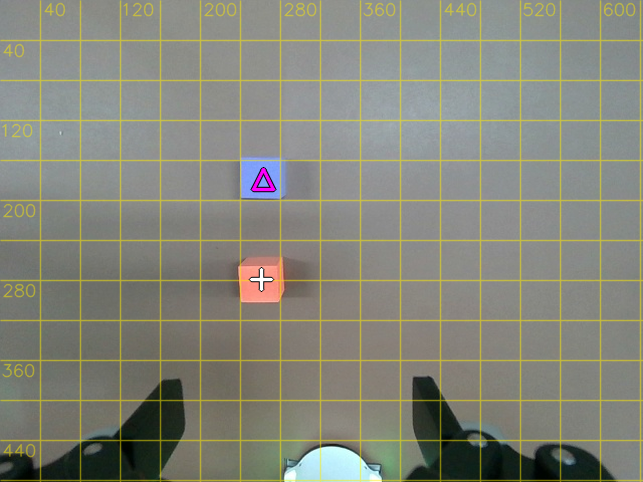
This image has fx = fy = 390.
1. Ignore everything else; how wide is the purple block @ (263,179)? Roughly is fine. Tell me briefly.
Around 69 mm across.
